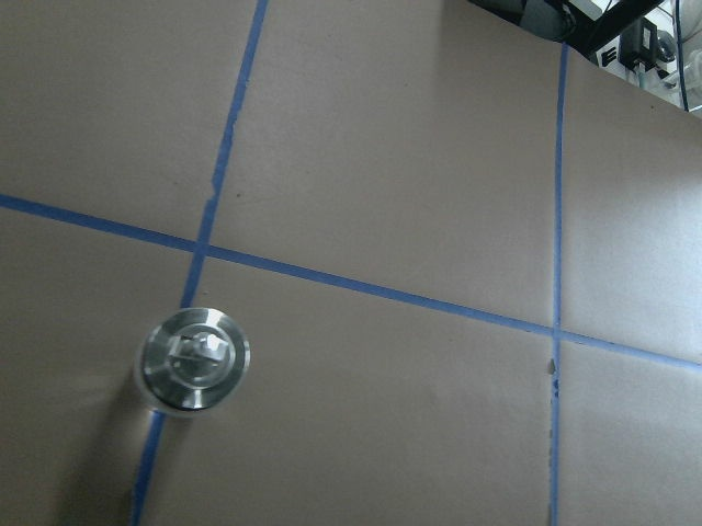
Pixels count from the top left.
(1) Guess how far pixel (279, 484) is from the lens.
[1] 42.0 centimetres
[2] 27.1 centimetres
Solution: [1]
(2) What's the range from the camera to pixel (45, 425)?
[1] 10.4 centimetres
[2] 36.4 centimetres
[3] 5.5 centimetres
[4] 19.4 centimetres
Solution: [2]
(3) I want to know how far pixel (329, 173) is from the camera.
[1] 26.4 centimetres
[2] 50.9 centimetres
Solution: [2]
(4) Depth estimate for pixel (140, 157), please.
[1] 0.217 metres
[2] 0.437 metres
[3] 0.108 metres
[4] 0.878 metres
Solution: [2]
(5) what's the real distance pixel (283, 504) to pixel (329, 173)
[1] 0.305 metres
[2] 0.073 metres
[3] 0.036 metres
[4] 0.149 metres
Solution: [1]
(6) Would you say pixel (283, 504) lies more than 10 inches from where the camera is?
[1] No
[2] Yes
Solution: [2]
